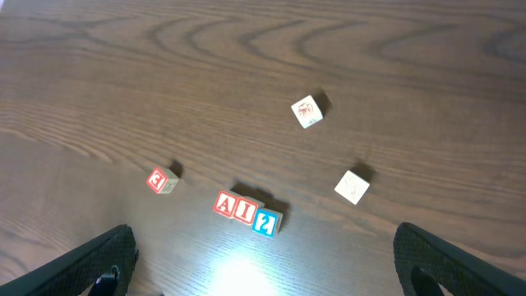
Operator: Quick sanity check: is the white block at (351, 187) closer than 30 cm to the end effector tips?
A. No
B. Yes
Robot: B
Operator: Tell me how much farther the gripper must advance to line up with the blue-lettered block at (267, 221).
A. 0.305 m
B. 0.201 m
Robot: B
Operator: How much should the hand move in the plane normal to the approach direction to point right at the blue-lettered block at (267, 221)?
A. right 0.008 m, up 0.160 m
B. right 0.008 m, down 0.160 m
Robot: B
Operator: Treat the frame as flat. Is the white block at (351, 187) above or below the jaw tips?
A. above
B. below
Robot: A
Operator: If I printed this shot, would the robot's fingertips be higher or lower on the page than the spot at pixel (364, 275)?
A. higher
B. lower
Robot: A
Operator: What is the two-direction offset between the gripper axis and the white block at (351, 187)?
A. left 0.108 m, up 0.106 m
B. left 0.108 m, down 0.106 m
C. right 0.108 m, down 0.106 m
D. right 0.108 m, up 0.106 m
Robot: C
